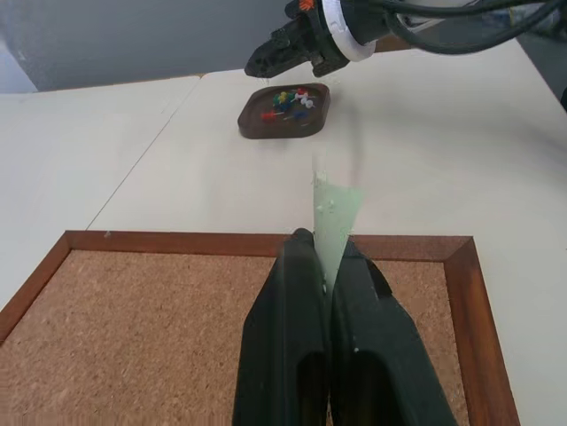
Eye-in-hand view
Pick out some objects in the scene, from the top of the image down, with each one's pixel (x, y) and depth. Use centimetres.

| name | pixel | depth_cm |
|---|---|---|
| colorful push pin | [270, 116] | 35.2 |
| dark brown tray | [251, 124] | 34.8 |
| framed cork board | [113, 327] | 20.5 |

